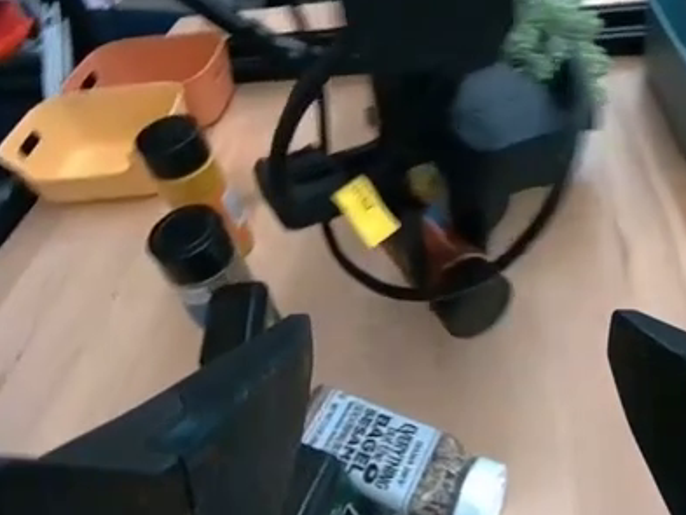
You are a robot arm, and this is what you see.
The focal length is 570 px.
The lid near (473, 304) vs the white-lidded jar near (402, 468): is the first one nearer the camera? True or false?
false
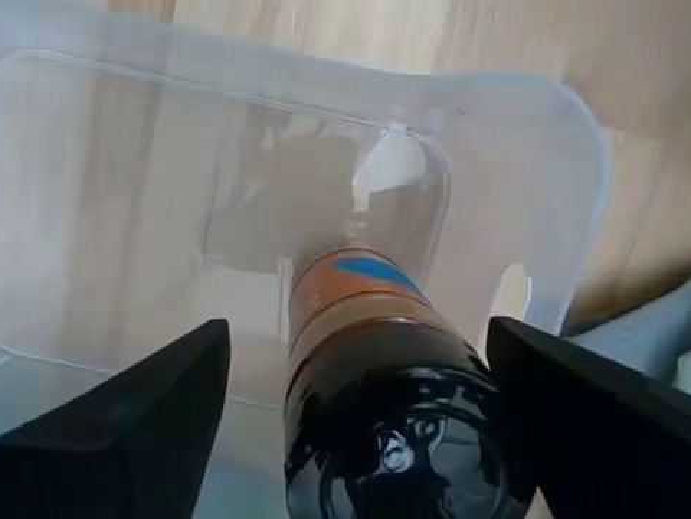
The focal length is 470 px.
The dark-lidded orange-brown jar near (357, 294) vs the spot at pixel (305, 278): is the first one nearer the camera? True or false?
true
